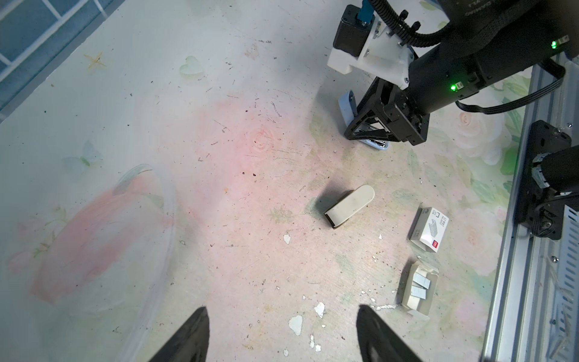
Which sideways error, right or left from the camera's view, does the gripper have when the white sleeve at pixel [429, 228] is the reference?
Left.
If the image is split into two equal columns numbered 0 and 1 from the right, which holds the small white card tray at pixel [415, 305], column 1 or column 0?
Column 0.
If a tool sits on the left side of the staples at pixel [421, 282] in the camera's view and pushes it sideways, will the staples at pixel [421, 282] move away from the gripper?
Yes.
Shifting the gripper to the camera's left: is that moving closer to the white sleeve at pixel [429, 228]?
No.
